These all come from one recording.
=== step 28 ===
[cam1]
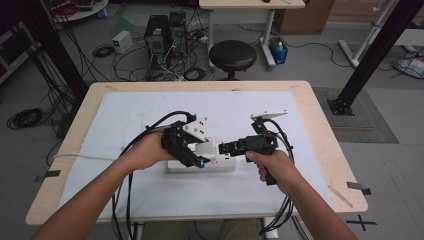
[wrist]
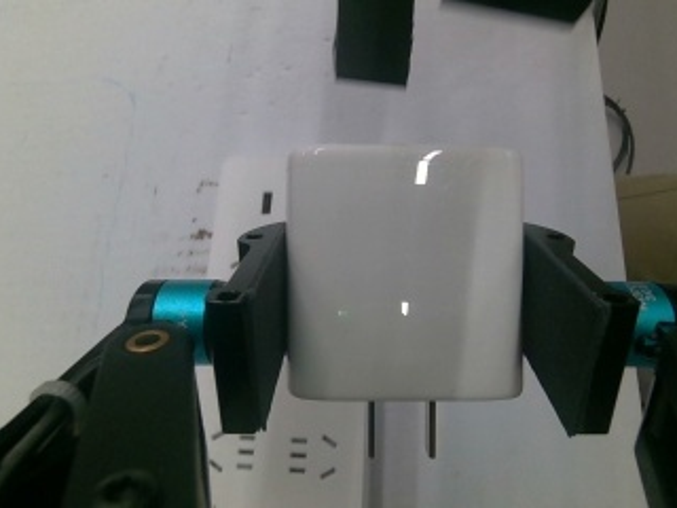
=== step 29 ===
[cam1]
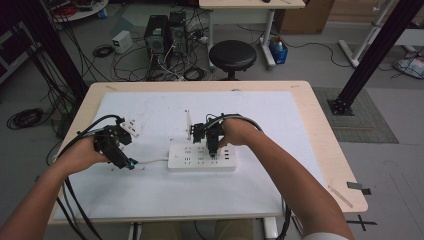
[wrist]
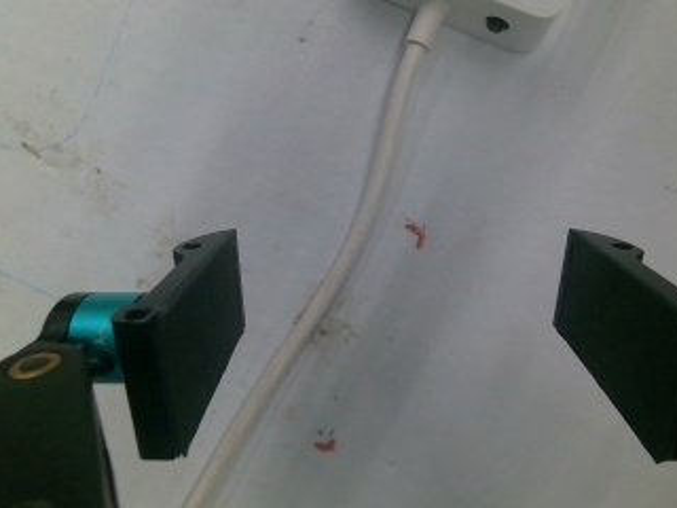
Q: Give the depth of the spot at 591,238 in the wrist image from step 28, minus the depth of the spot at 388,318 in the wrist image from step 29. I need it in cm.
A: 5.2cm
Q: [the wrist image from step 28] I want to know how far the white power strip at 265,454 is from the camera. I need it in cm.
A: ~21.3cm
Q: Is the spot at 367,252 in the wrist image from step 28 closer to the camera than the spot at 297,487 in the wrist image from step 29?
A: yes
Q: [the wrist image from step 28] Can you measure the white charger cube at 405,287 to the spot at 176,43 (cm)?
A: ~31.1cm
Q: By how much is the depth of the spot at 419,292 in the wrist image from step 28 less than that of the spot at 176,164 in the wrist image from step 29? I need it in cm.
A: 10.9cm
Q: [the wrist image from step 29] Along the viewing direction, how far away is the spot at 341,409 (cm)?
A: ~19.3cm
